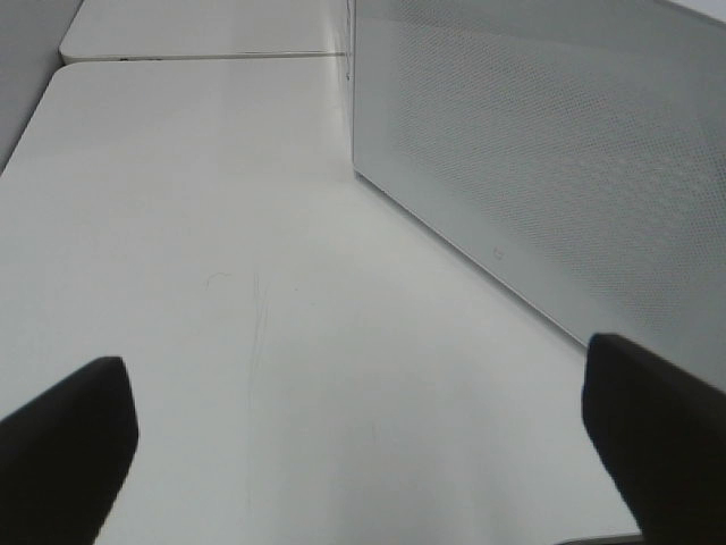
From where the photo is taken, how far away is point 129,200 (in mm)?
533

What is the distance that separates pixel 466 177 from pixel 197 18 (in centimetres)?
52.8

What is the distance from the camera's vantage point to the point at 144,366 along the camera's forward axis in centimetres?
41.6

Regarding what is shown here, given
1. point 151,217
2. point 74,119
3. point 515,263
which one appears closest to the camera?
point 515,263

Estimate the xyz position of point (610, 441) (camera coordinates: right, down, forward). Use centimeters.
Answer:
(5.0, 3.8, 11.2)

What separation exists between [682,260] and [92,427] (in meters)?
0.319

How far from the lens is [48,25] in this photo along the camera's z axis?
2.232 ft

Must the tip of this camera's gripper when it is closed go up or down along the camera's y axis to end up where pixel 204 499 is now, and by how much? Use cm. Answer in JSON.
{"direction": "down", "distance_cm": 12.6}

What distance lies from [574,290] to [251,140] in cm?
36.4

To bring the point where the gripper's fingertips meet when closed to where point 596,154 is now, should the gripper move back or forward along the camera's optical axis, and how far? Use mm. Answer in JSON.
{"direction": "forward", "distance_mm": 211}

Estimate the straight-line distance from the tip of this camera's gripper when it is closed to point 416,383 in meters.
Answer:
0.301

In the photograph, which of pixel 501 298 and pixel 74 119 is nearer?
pixel 501 298

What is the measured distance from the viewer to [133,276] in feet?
1.547

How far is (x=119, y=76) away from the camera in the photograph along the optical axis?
2.209 ft

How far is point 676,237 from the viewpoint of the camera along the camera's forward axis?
0.317 meters

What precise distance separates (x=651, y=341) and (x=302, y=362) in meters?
0.240

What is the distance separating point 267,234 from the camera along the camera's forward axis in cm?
50.7

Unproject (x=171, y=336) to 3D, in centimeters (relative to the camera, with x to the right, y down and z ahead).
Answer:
(-14.6, 6.8, 43.3)

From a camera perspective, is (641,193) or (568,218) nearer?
(641,193)

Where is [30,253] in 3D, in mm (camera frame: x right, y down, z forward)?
(-285, 5, 486)

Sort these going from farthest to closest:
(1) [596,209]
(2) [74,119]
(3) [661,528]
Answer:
(2) [74,119]
(1) [596,209]
(3) [661,528]

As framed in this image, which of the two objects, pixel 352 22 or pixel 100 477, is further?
pixel 352 22

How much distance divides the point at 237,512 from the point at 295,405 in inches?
3.01

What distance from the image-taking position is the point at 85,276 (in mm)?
471

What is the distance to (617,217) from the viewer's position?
0.342 meters

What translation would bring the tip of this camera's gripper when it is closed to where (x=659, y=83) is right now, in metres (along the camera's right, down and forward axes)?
(0.150, -0.114, 0.163)

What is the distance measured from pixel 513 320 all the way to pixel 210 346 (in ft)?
0.782
